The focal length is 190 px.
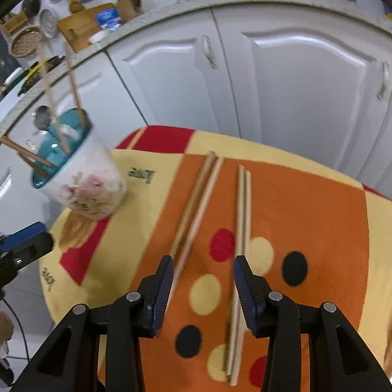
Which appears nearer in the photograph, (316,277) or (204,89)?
(316,277)

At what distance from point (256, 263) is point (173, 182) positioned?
15.3 cm

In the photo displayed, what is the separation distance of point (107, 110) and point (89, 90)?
0.388ft

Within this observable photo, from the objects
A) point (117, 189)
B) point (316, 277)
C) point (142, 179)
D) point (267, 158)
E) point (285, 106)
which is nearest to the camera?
point (316, 277)

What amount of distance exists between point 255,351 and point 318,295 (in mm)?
79

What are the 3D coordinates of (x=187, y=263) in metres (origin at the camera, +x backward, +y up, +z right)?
(-0.187, -0.070, -0.009)

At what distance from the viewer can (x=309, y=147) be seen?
49.8 cm

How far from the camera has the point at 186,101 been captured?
611 mm

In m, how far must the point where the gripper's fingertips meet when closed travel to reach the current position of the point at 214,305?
0.063

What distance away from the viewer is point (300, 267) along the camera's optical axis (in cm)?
15.0

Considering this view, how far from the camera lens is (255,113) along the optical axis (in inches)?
20.43

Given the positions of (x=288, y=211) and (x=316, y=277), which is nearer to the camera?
(x=316, y=277)

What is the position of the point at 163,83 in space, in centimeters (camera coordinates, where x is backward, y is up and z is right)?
(-57.0, 40.3, -11.4)

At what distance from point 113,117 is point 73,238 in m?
0.579

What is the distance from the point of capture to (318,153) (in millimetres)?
495

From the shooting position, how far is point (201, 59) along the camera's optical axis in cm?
42.9

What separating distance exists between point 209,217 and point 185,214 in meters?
0.029

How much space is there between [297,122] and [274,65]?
186mm

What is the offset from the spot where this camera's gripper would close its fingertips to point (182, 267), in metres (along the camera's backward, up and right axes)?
(-0.057, -0.025, -0.019)

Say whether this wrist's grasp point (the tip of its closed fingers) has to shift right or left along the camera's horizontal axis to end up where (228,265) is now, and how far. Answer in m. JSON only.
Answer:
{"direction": "right", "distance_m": 0.028}

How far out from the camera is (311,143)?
48.5 centimetres

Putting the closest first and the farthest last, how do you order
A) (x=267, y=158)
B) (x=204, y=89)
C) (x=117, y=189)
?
(x=267, y=158) < (x=117, y=189) < (x=204, y=89)

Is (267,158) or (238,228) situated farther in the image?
(267,158)

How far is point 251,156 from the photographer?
0.796 ft

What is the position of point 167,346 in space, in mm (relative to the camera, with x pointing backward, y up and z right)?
(-139, -149, -30)

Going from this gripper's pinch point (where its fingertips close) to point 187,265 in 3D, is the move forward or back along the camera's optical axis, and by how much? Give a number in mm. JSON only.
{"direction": "forward", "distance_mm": 59}

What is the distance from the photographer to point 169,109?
68.3cm
